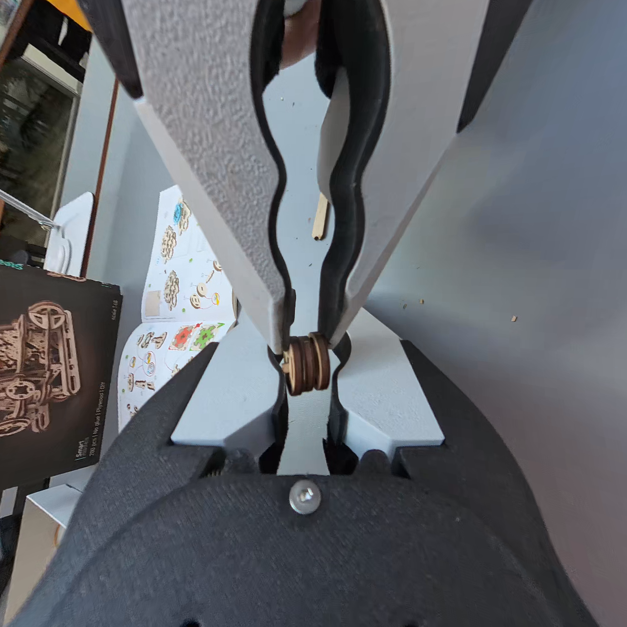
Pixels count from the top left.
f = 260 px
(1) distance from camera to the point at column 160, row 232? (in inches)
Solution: 11.5 inches.
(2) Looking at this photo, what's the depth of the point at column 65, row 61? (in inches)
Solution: 65.7 inches.
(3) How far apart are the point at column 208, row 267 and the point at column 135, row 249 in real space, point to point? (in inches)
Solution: 6.0 inches.
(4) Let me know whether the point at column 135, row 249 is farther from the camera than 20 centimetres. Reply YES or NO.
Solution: YES.
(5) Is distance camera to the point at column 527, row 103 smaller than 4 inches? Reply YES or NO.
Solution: NO.
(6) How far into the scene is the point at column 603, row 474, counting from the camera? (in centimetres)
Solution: 10.0 centimetres.
